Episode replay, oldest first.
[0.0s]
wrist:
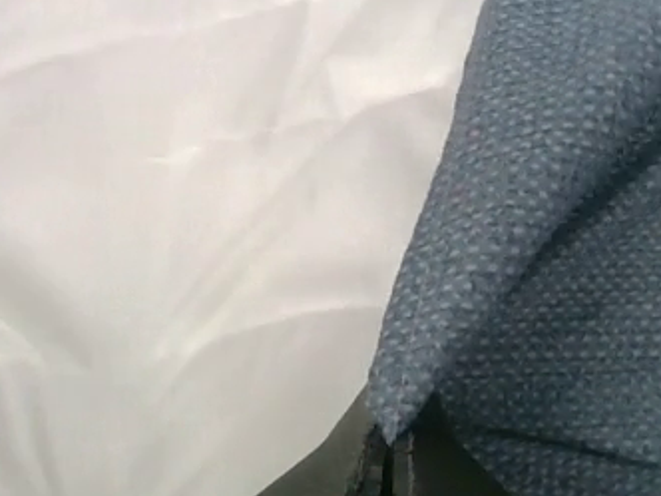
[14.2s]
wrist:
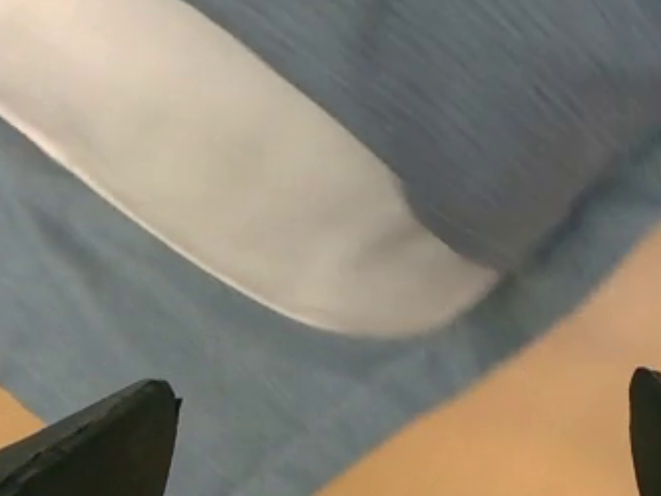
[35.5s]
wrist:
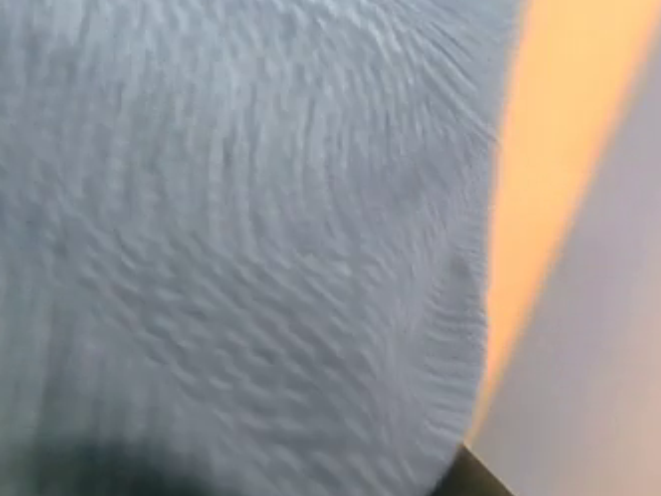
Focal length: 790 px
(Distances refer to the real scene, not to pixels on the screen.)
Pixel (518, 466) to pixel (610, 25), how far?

~18.2 centimeters

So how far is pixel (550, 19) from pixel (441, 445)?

~23.7 centimeters

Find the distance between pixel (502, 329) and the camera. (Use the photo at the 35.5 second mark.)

~32.4 centimeters

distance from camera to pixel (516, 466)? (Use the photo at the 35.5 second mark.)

~30.9 centimeters

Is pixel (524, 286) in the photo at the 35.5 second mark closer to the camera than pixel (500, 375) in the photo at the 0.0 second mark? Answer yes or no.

no

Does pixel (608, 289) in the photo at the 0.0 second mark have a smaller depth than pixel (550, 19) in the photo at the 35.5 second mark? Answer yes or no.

yes

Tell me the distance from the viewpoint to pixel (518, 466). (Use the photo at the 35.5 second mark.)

~30.9 centimeters

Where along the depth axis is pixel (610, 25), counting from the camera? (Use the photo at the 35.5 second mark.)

~30.8 centimeters

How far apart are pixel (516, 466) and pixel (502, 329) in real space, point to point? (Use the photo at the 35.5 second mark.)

~5.7 centimeters

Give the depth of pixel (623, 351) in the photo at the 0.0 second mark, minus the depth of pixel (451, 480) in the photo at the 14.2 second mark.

-16.2 centimeters

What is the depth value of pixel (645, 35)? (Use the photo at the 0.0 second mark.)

~15.1 centimeters

